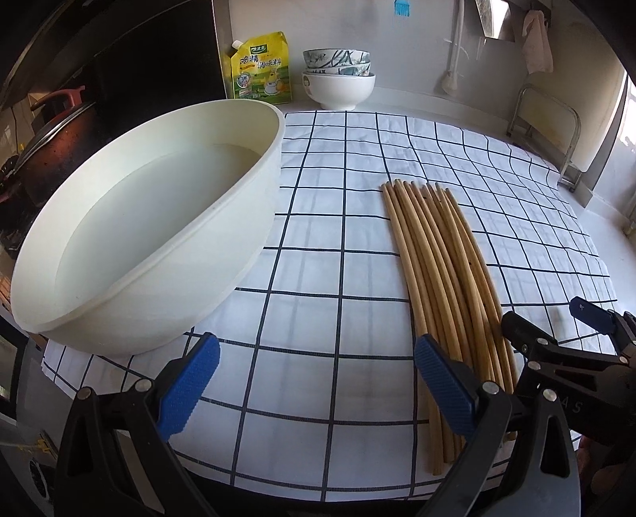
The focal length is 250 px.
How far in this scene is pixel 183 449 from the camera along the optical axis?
0.093 metres

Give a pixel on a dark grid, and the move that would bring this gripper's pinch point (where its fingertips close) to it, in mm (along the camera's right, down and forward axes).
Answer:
(318, 255), offset (1, -43, 48)

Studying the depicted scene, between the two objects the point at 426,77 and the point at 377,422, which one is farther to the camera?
the point at 426,77

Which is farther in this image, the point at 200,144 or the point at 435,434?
the point at 200,144

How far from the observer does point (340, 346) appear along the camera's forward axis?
13.6 centimetres

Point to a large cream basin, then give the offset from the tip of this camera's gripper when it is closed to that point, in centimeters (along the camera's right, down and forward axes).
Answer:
(151, 239), offset (-13.2, -5.7, 3.0)

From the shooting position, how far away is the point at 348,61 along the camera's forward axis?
0.285 m

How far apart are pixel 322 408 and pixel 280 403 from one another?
0.075 ft

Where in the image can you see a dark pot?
(44, 135)

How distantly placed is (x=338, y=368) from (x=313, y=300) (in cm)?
4.6

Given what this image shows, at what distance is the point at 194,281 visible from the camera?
10.5 cm

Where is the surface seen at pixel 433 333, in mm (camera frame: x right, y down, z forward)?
(71, 41, 134)

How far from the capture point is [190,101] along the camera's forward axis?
38.0 centimetres

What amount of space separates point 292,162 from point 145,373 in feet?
0.824

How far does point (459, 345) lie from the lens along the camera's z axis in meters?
0.123

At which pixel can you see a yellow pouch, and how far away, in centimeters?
(260, 68), 37.5 centimeters

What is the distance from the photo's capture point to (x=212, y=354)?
0.099 metres

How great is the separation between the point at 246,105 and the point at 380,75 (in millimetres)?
371

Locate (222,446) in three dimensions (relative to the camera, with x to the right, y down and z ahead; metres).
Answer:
(-0.051, 0.097, 0.098)

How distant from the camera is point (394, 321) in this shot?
145 millimetres

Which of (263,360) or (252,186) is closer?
(252,186)
